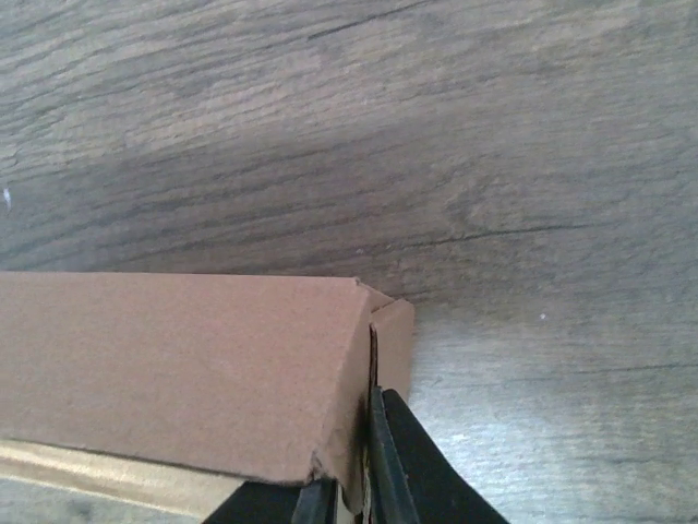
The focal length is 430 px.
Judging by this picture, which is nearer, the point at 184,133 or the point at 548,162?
the point at 548,162

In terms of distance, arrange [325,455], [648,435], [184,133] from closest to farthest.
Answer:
[325,455], [648,435], [184,133]

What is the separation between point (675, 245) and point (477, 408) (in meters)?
0.100

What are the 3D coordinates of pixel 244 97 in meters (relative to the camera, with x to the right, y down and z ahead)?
(-0.049, -0.078, 0.202)

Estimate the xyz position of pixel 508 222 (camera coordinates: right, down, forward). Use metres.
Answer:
(0.067, -0.016, 0.175)

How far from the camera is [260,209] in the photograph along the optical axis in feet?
0.657

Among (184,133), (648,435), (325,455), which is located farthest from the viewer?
(184,133)

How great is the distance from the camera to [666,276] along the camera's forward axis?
16.1cm

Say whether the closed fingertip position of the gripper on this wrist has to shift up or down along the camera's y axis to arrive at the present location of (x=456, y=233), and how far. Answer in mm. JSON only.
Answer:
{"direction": "up", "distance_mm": 47}

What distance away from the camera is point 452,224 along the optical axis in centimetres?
18.0

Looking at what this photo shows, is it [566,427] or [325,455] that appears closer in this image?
[325,455]

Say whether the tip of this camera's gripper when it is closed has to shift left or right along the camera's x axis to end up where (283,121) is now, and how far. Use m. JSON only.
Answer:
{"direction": "left", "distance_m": 0.031}

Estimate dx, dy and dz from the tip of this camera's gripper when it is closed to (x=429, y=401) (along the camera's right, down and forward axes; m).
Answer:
(0.034, 0.025, 0.087)

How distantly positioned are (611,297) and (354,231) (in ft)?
0.350

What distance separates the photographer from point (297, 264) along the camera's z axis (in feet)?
0.643

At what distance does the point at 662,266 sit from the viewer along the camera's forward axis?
162 millimetres

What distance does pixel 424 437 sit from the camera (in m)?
0.071

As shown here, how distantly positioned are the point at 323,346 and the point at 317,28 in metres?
0.162

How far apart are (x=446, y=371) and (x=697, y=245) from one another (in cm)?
10.7

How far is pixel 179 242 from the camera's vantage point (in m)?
0.210

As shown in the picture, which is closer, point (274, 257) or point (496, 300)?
point (496, 300)

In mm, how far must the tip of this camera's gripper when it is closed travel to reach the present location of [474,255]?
104

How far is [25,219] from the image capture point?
232 millimetres

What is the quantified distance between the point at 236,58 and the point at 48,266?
15.1cm

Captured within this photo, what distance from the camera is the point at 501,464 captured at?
6.91 inches

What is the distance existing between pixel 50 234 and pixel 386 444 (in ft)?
0.773

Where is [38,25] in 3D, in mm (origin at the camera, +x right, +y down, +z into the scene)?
(-169, -129, 231)
